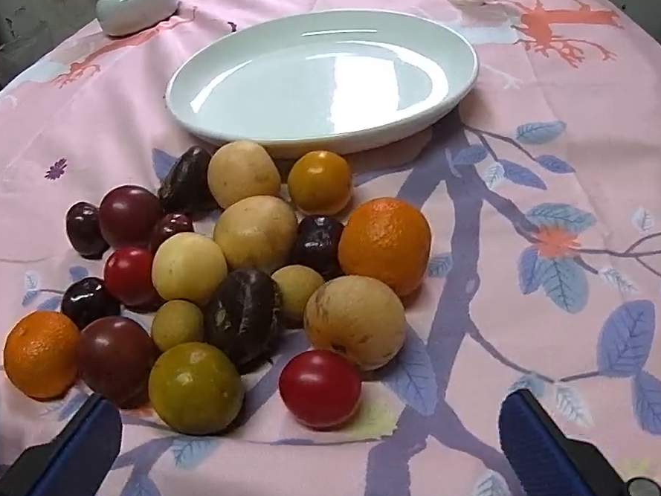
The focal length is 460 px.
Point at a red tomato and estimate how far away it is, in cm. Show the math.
Pixel: (320, 388)
Edge pixels: (278, 389), (362, 389)
Size in pixels = 362 - 278 = 84 px
True size ≈ 3.2 cm
Distance from the camera = focal length × true size / size in pixels = 460 × 3.2 / 84 = 17.5 cm
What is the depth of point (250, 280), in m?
0.196
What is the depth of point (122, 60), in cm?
52.4
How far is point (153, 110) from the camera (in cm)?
39.2
